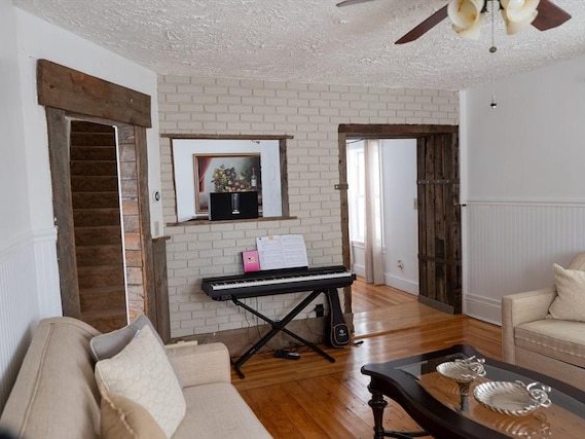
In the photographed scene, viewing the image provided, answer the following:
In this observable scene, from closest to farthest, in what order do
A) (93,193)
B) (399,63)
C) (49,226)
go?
(49,226), (399,63), (93,193)

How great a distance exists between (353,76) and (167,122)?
5.33ft

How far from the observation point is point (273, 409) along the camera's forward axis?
297 centimetres

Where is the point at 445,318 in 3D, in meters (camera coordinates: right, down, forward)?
(1.60, 1.03, 4.77)

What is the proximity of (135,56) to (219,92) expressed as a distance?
0.81m

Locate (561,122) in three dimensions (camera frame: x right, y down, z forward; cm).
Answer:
(223, -80, 379)

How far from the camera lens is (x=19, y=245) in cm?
209

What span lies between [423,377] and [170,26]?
92.5 inches

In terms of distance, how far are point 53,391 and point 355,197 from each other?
5.94 meters

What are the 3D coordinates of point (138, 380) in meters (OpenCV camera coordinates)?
(-0.57, 0.60, 1.69)

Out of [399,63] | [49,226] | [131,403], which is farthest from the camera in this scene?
[399,63]

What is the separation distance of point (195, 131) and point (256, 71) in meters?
0.70

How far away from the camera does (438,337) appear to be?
13.9 feet

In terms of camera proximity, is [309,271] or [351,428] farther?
[309,271]

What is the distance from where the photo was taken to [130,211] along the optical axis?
3.36 meters

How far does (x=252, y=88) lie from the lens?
3918 mm

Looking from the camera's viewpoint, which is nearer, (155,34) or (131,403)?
(131,403)

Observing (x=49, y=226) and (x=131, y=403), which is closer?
(x=131, y=403)

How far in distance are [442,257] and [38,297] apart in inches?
155

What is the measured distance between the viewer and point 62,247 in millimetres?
2586

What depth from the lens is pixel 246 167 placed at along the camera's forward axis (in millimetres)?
7281

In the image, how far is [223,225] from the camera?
3.91 m

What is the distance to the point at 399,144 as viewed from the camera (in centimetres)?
580
